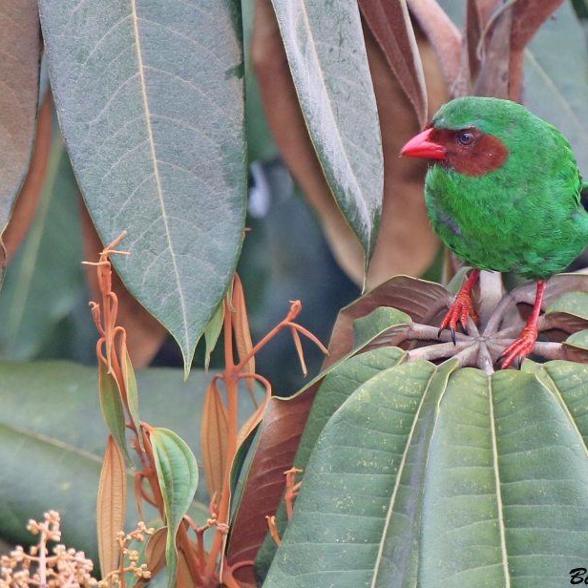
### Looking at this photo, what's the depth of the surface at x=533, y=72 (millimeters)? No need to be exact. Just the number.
755

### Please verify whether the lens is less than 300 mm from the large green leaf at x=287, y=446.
No

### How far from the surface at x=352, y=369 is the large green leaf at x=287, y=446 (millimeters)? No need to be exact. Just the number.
46

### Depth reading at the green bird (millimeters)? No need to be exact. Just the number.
589

